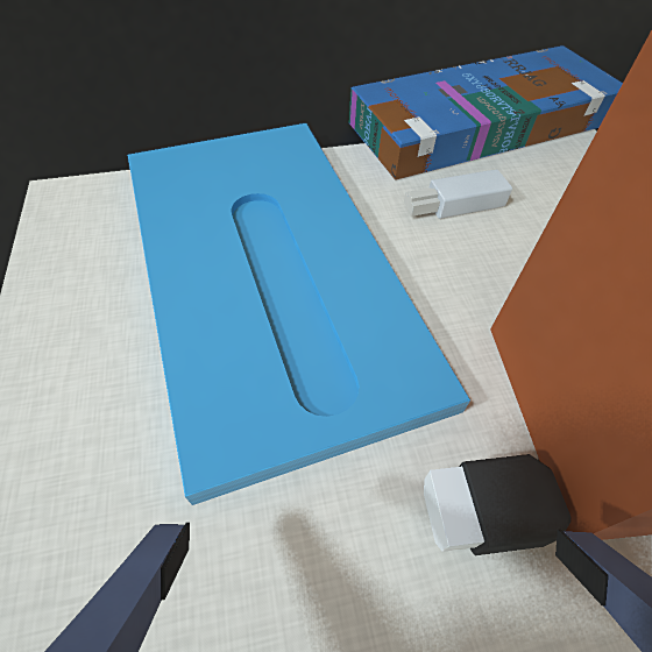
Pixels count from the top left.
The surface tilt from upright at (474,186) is 89°.
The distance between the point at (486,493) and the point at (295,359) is 8.3 centimetres.
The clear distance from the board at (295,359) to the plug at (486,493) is 2.0 centimetres.
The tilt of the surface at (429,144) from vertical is 0°.
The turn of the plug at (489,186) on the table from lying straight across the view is 16°.
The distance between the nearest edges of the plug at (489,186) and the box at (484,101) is 2.0 centimetres.
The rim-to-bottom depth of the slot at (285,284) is 0.5 centimetres.
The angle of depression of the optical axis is 54°.
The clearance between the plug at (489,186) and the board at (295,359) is 2.9 centimetres.
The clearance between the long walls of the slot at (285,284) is 2.5 centimetres.
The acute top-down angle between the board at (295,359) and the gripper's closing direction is 70°.
